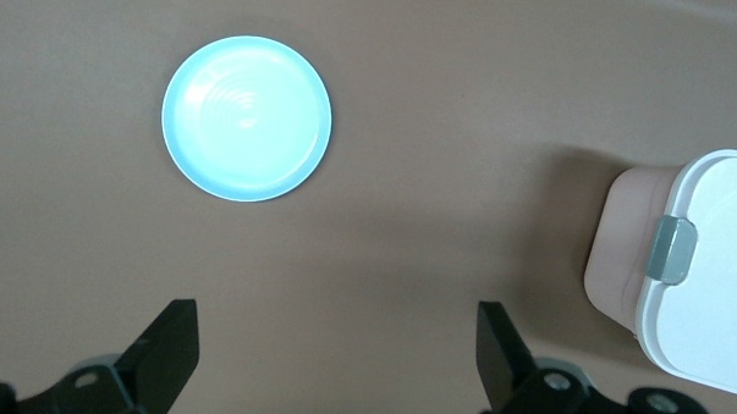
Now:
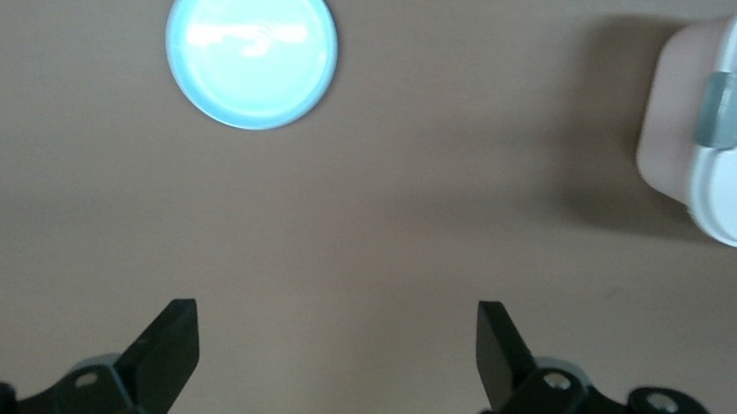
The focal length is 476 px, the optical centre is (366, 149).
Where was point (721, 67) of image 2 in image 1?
[671, 212]
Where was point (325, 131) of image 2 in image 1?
[303, 212]
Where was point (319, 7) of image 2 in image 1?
[320, 94]
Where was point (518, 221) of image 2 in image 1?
[474, 327]
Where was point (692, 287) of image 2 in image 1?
hidden
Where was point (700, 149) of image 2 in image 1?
[650, 281]
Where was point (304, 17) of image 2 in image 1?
[304, 101]
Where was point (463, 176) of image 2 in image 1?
[429, 275]
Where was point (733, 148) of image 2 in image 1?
[678, 284]
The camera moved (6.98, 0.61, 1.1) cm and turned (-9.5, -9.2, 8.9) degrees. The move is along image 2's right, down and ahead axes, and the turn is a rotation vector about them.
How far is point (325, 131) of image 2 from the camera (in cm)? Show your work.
In image 1: (303, 212)
Lens distortion: small
Corrected for the turn = (303, 212) rotated by (9.5, 9.2, -8.9) degrees = (384, 136)
Parallax in x = 384 - 325 = 59 px
Pixels from centre = 384 - 366 = 18 px
Depth = (focal length · move right - pixels from centre · move ahead) / parallax = (476 · 6.98 - 18 · 1.1) / 59 = (3322.48 - 19.8) / 59 = 3302.68 / 59 = 56.0 cm
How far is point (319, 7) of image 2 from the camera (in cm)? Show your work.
In image 1: (320, 94)
Lens distortion: small
Corrected for the turn = (320, 94) rotated by (9.5, 9.2, -8.9) degrees = (382, 14)
Parallax in x = 382 - 319 = 63 px
Pixels from centre = 382 - 366 = 16 px
Depth = (focal length · move right - pixels from centre · move ahead) / parallax = (476 · 6.98 - 16 · 1.1) / 63 = (3322.48 - 17.6) / 63 = 3304.88 / 63 = 52.5 cm
